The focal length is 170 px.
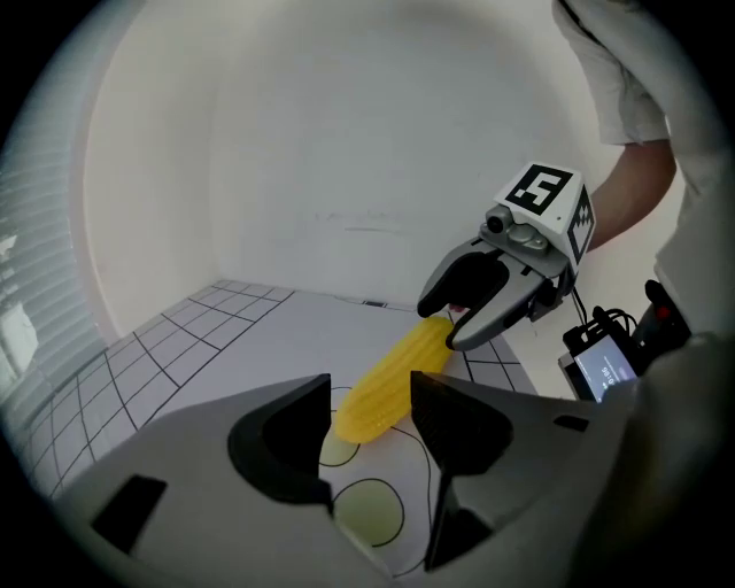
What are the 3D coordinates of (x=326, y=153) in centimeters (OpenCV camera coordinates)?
(-6.9, -22.8, 23.5)

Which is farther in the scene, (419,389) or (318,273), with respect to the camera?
(318,273)

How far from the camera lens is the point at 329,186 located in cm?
25.6

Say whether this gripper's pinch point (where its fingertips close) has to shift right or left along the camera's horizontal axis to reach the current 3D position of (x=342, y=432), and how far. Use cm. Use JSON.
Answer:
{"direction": "left", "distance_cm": 2.6}

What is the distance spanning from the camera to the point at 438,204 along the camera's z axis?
23.9cm

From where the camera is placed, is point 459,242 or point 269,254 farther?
point 269,254

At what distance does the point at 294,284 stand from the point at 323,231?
125 mm

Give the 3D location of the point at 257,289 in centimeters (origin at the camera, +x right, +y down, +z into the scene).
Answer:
(-23.4, -0.5, 32.8)

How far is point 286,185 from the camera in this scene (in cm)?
26.4

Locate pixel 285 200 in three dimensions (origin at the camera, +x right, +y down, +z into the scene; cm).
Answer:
(-15.2, -16.7, 27.5)

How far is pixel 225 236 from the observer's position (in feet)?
1.05

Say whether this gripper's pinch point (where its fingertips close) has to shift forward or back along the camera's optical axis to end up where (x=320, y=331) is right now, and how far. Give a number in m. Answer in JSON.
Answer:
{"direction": "forward", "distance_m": 0.121}

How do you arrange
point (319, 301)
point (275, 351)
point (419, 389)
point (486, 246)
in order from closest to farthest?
point (419, 389), point (486, 246), point (275, 351), point (319, 301)

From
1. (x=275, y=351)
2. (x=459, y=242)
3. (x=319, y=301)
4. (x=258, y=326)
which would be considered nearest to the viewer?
(x=275, y=351)

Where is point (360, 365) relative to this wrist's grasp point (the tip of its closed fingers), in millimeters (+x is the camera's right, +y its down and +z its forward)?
(-18, 28, 73)

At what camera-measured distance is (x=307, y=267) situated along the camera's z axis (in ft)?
1.04

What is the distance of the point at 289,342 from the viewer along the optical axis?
20.3 centimetres

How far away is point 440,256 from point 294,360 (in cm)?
25.6

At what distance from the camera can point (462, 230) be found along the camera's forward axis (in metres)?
0.24

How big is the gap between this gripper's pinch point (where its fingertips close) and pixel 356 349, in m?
0.10

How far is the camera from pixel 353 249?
0.950 feet

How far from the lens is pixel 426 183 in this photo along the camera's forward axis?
0.23 meters

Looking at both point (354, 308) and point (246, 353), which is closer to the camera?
point (246, 353)

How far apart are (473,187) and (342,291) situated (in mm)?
282

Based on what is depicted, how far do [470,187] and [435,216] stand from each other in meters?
0.07

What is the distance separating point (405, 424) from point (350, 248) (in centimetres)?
25.7

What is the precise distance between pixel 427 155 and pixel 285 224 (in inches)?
10.58
